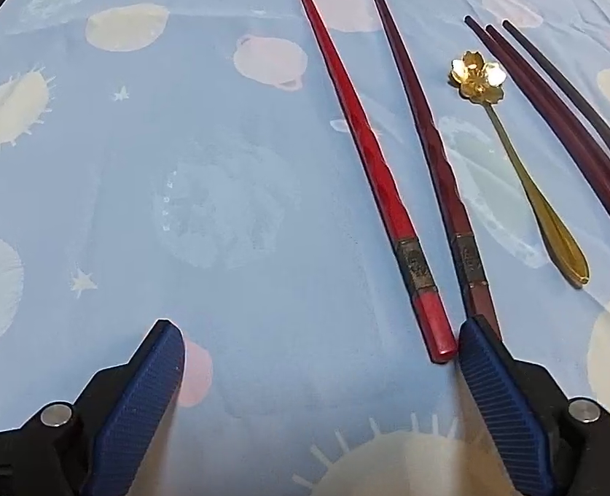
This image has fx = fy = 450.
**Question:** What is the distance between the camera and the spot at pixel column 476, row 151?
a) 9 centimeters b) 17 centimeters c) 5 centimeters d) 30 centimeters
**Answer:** b

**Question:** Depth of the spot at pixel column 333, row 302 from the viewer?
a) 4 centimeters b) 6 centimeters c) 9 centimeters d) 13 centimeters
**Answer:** d

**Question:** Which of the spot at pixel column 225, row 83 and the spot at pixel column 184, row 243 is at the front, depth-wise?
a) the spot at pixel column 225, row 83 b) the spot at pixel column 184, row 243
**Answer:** b

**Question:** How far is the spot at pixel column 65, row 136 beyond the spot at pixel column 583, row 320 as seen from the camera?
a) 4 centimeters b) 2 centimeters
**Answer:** a

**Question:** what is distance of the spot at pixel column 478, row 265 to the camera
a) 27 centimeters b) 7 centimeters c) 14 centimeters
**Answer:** c

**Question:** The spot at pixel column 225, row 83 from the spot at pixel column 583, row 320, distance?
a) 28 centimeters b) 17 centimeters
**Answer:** b

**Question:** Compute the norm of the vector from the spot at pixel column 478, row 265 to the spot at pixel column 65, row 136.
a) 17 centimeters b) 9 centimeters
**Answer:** a

